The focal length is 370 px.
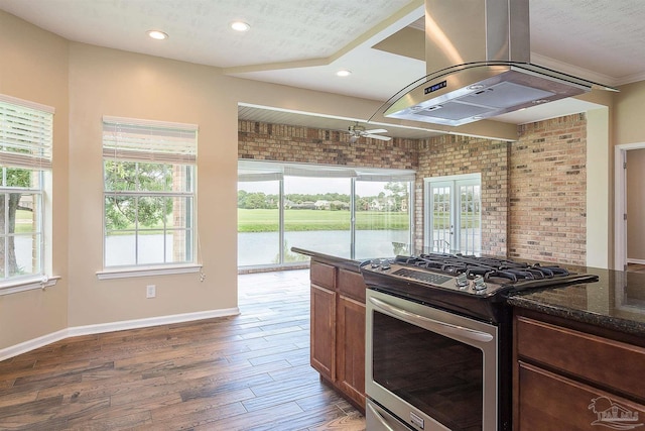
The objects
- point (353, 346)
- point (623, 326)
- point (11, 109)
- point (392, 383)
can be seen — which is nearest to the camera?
point (623, 326)

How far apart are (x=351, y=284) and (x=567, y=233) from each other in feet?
16.8

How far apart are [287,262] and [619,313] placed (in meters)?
6.89

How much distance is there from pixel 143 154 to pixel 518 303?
148 inches

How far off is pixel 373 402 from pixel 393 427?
187 mm

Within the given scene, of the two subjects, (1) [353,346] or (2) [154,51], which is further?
(2) [154,51]

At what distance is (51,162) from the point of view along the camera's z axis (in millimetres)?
3463

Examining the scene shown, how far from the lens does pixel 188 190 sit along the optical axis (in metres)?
4.17

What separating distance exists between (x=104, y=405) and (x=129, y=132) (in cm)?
262

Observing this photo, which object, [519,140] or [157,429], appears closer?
[157,429]

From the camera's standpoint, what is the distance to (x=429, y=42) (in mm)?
2061

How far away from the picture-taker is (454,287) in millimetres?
1439

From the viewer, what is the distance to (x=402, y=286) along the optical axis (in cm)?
174

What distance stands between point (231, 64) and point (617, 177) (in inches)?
205

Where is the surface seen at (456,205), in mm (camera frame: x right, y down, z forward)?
(2808, -212, 7875)

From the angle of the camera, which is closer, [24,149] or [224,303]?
[24,149]

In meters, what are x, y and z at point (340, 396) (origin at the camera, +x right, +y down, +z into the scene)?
(0.12, 1.20, 2.49)

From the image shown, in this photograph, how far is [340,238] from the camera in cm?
827

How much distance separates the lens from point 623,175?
5.05 m

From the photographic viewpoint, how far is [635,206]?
8.48 metres

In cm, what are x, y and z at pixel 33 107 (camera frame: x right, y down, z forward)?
(-253, -95, 329)

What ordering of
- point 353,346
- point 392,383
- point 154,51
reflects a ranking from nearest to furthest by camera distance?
1. point 392,383
2. point 353,346
3. point 154,51

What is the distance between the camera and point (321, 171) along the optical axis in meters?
7.70
